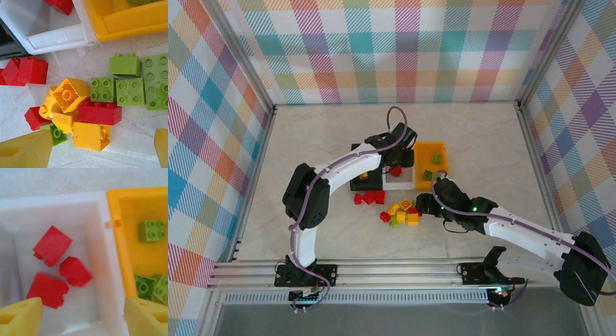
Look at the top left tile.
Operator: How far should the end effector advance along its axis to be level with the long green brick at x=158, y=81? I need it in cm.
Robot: I'd say 7 cm.
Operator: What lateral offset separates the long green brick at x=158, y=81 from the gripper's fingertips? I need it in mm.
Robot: From here, 63 mm right.
